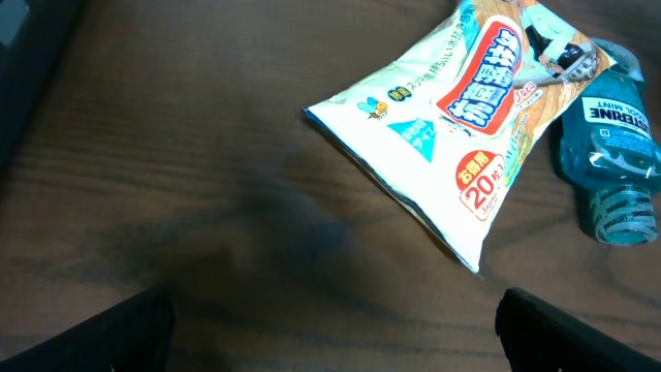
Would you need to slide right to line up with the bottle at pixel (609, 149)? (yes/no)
yes
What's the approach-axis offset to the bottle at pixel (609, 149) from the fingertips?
14.3 centimeters along the approach axis.
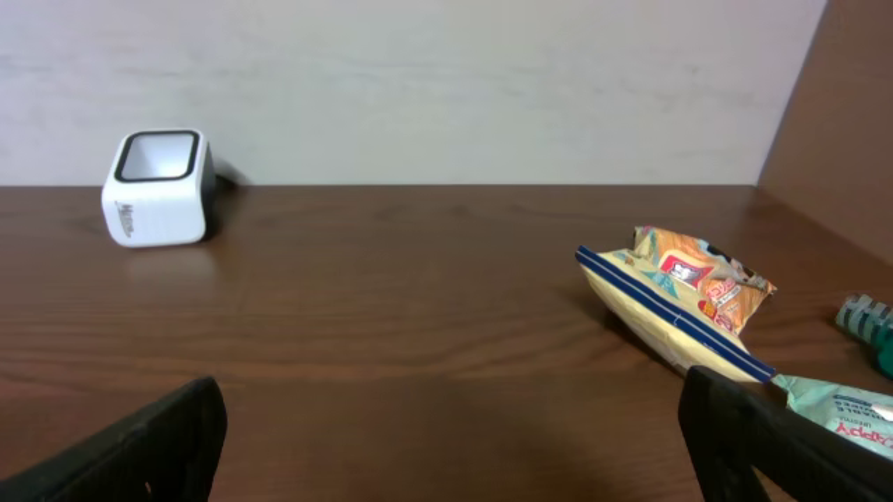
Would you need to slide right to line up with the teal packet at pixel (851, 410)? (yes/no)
yes
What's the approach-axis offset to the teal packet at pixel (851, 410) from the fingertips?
13.4 centimeters along the approach axis.
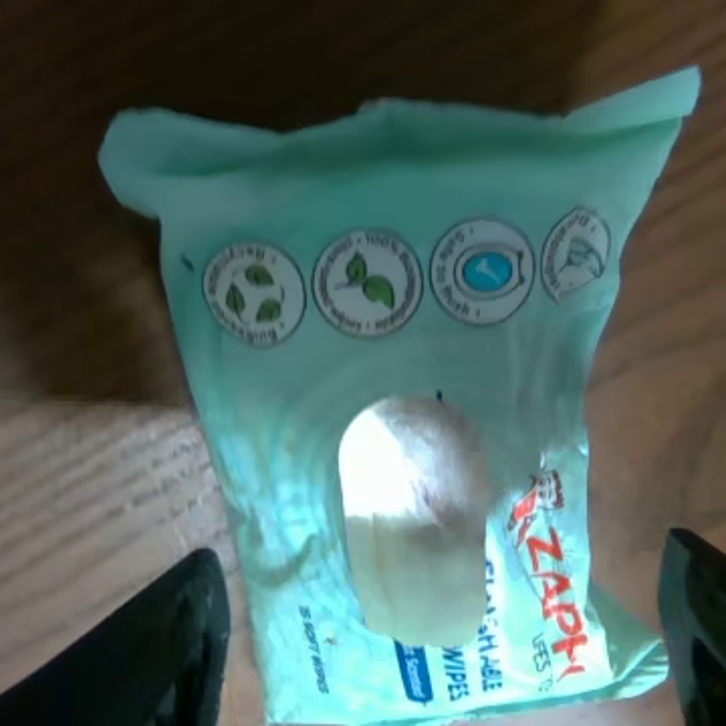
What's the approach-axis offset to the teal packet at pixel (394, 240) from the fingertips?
1.3 centimeters along the approach axis.
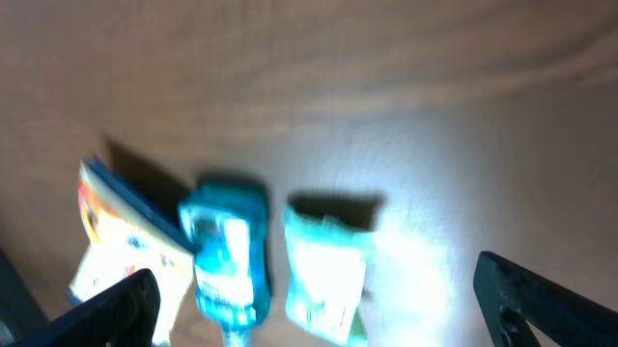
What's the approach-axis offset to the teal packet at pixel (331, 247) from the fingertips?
11.9 centimeters along the approach axis.
